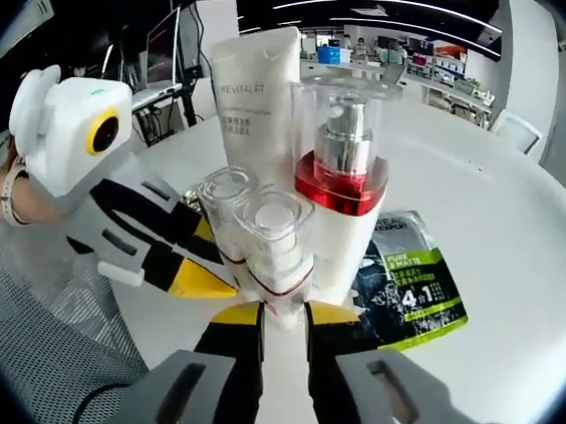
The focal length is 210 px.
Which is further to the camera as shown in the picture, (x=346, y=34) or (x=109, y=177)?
(x=346, y=34)

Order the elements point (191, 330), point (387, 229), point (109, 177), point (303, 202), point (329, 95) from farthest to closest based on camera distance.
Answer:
point (387, 229)
point (191, 330)
point (109, 177)
point (303, 202)
point (329, 95)

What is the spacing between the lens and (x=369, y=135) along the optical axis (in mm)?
70

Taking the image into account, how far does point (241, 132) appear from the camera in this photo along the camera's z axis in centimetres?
10.1

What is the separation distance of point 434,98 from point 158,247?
442.2 centimetres

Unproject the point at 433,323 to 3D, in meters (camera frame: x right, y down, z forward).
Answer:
(0.132, 0.100, 0.133)

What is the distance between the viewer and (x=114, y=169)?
0.117 m

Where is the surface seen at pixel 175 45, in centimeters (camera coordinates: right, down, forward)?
(-28.6, -43.5, 37.1)

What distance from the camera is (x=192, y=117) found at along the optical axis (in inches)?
26.65

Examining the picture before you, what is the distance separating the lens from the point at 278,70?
7.2 cm

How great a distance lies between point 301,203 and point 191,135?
0.497 metres

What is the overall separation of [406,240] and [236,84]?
217 mm

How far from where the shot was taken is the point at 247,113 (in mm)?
93

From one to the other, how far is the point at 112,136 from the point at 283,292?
132 mm

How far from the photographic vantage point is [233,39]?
75mm

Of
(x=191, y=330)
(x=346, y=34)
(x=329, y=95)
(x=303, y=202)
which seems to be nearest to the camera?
(x=329, y=95)

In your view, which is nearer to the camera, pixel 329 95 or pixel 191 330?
pixel 329 95

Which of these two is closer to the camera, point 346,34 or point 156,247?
point 156,247

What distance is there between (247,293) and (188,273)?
0.043 m

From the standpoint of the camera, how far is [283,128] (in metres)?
0.088

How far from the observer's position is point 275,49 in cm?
6.7

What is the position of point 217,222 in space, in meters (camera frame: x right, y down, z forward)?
(-0.031, 0.005, 0.097)

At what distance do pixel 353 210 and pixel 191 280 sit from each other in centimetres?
10.3
